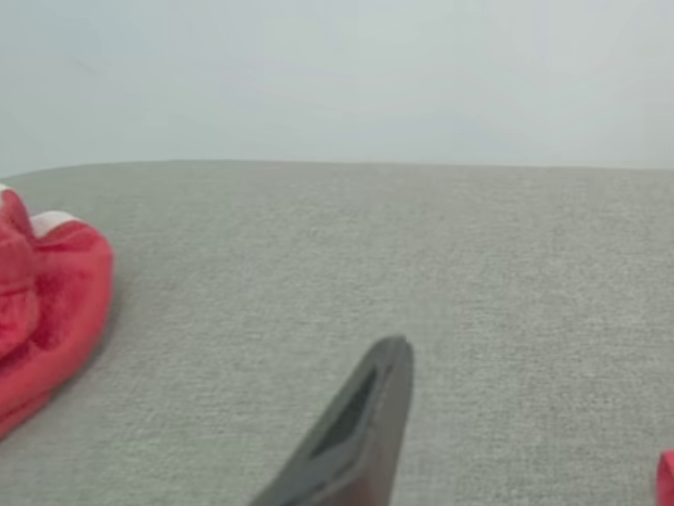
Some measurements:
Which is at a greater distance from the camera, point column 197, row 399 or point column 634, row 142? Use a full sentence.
In this photo, of point column 197, row 399 and point column 634, row 142, the more distant one is point column 634, row 142.
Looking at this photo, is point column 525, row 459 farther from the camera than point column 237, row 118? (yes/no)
no
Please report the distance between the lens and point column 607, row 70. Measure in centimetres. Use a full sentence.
The camera sees point column 607, row 70 at a depth of 54.6 centimetres.
